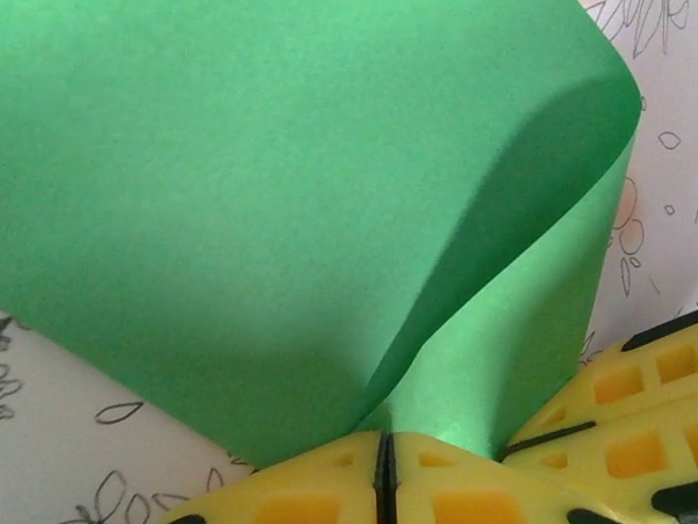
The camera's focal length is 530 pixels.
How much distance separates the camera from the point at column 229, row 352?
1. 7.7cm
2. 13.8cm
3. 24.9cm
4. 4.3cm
1
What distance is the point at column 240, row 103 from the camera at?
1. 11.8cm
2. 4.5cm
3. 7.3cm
3
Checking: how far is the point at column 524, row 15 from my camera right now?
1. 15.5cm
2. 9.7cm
2
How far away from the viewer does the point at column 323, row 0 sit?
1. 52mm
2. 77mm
2
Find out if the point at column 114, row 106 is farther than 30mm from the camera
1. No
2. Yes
2
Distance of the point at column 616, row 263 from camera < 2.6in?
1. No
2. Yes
1
